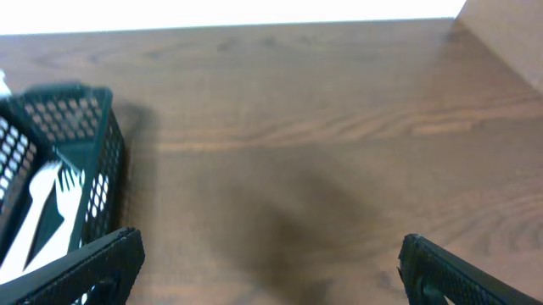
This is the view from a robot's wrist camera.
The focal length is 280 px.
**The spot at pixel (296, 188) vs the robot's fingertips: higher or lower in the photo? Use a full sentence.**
The spot at pixel (296, 188) is higher in the photo.

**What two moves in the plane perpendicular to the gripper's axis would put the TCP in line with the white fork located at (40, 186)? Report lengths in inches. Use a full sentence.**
To line the gripper up with the white fork located at (40, 186) in its own frame, it should move 10.8 in to the left and 4.0 in down.

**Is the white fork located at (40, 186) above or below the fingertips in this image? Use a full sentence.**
The white fork located at (40, 186) appears above the fingertips in the image.

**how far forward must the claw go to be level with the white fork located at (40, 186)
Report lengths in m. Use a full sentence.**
Along the gripper's pointing direction, the white fork located at (40, 186) lies ahead of the fingertips by 0.204 m.

